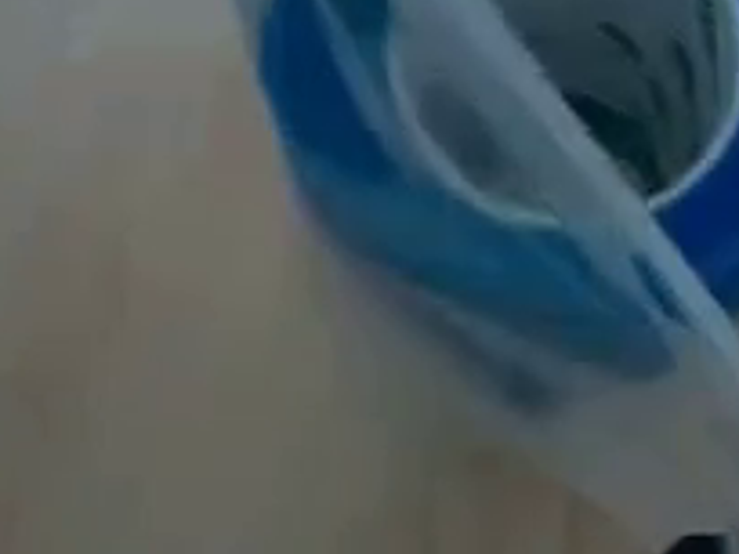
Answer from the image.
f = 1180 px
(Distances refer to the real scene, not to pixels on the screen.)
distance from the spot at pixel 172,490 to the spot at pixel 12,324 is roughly 5 cm
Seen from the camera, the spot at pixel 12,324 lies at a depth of 24 cm.
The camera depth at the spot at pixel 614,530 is 17 cm.
